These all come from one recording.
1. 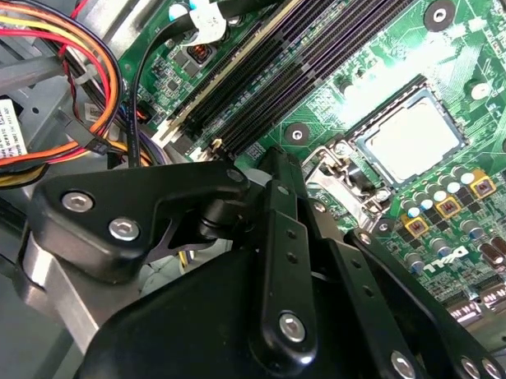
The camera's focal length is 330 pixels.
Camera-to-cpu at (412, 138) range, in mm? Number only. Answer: 151
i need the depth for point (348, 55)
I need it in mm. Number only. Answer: 138
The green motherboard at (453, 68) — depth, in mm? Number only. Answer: 141
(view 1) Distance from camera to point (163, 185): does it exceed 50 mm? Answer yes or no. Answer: Yes
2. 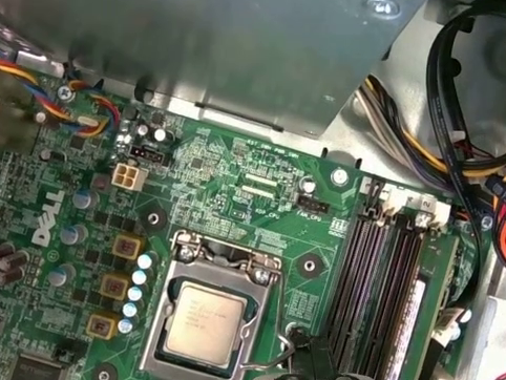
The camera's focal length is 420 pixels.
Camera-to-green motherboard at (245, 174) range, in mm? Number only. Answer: 197
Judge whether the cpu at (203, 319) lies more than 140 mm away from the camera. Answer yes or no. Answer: Yes
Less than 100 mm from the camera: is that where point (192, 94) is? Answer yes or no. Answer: No
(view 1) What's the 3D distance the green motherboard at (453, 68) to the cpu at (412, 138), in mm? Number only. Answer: 34
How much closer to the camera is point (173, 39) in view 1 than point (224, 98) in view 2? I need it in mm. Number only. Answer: 38
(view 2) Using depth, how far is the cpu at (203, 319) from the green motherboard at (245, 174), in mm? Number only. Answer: 69
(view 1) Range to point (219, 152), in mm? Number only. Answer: 159
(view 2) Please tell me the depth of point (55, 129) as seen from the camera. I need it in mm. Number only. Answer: 201
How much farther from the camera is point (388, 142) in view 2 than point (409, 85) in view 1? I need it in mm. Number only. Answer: 44
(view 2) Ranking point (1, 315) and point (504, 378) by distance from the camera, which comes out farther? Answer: point (1, 315)
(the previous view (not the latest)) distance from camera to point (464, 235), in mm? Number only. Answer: 186
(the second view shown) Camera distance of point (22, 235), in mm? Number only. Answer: 200
